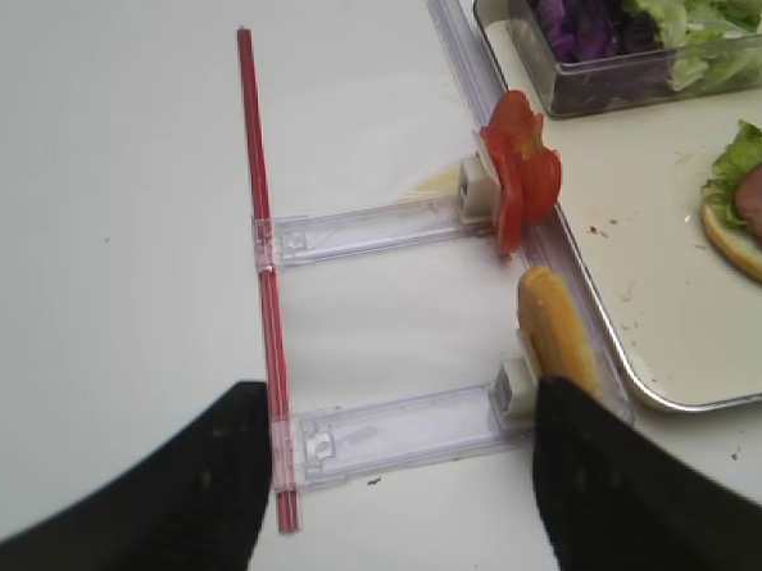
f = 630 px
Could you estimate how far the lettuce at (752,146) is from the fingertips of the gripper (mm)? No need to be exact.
380 millimeters

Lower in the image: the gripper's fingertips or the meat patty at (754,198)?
the gripper's fingertips

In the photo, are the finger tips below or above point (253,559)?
above

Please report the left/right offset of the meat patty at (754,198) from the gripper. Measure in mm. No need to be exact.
right by 214 millimeters

